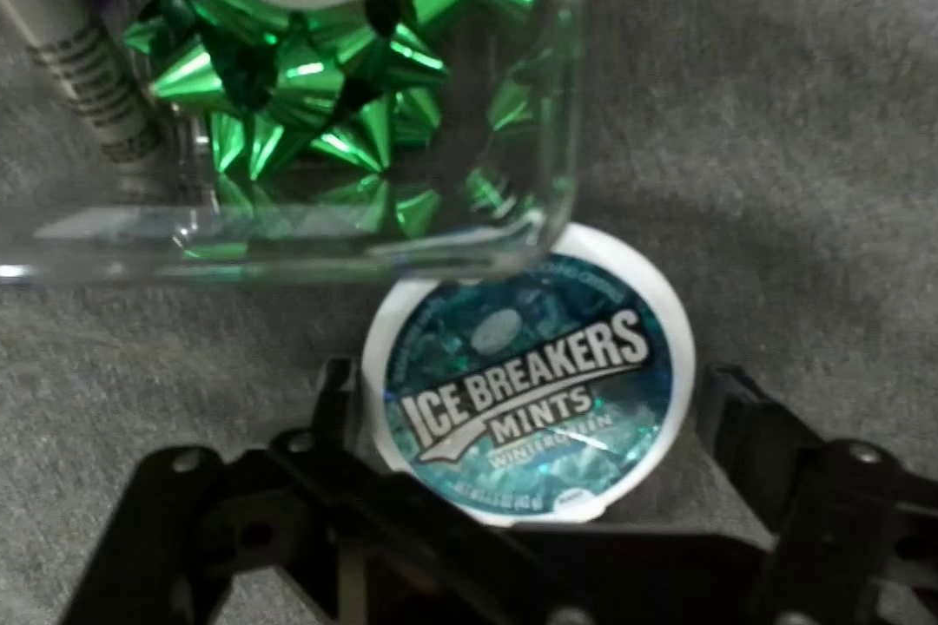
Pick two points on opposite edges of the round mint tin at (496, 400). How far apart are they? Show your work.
Real size ≈ 7.9 cm
Endpoints: (375, 441), (691, 335)
Apparent size = √((691 − 375)² + (441 − 335)²) = 333 px
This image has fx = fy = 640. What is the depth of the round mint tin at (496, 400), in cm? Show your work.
Distance from the camera = focal length × real size ÷ apparent size = 640 × 7.9 ÷ 333 = 15.2 cm
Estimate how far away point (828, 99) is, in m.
0.145
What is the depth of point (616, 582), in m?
0.086
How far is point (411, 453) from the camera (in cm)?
15.7
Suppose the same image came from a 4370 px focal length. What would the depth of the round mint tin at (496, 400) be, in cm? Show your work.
Distance from the camera = focal length × real size ÷ apparent size = 4370 × 7.9 ÷ 333 = 103.7 cm
